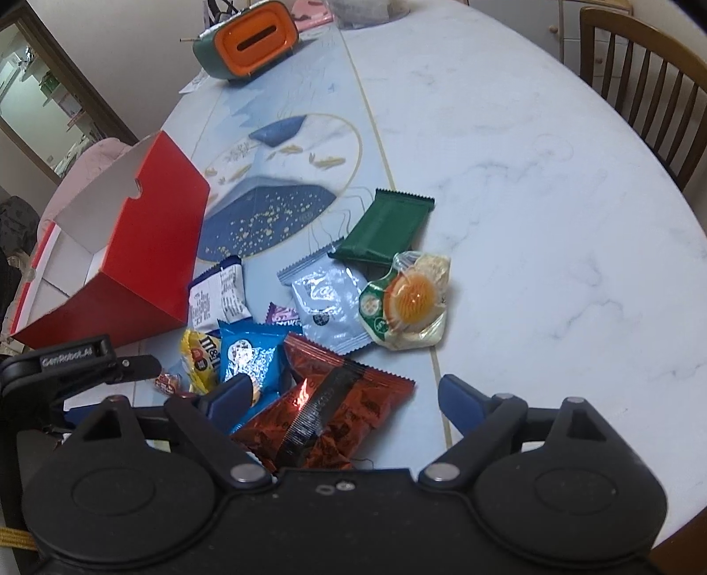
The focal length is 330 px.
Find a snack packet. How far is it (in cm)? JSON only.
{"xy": [403, 306], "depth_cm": 19.3}
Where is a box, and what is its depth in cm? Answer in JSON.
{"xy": [114, 262], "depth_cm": 21.1}
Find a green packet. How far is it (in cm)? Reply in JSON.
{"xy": [386, 230], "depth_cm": 23.7}
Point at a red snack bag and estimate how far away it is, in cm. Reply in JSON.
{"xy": [320, 422], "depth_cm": 15.5}
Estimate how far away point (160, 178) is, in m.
0.285
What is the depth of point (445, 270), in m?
0.200
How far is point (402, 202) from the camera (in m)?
0.256
